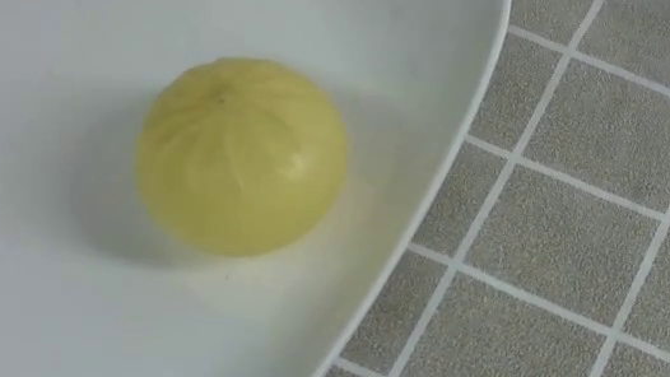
Estimate the real-world distance between the point at [61, 315] and the point at [654, 21]. Answer in inches. Number only. Answer: 7.9
Could you work out the distance between the point at [502, 284] and the point at [130, 195] in inches? Number only. Answer: 4.3
Between the point at [489, 208] and the point at [219, 73], how far is it in inches? Number only. Answer: 3.4
Which is nearer to the camera, would you say: the point at [654, 21] or the point at [219, 73]? Answer: point at [219, 73]
Taking 30 inches as the threshold, is the point at [489, 208] beyond it from the camera? True or false? Answer: false
